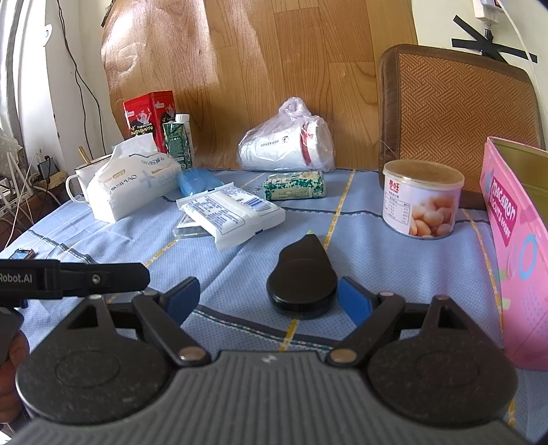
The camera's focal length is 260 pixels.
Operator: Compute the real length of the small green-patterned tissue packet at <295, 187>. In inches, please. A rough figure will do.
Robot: 3 in.
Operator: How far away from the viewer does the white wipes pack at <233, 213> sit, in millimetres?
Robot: Depth: 256 mm.
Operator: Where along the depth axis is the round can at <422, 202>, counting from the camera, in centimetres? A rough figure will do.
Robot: Estimated at 20 cm.
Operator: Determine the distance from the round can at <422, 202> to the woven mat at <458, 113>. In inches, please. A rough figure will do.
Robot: The distance is about 11 in.
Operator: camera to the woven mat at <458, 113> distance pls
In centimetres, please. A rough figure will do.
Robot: Looks like 33 cm.
